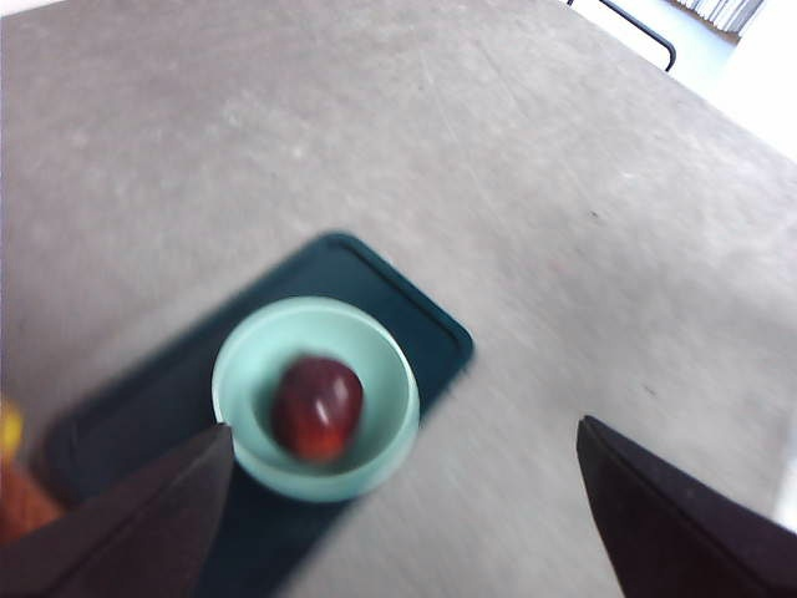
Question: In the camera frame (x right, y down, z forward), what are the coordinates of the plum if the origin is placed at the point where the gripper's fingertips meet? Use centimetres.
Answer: [-5.7, 3.7, 22.7]

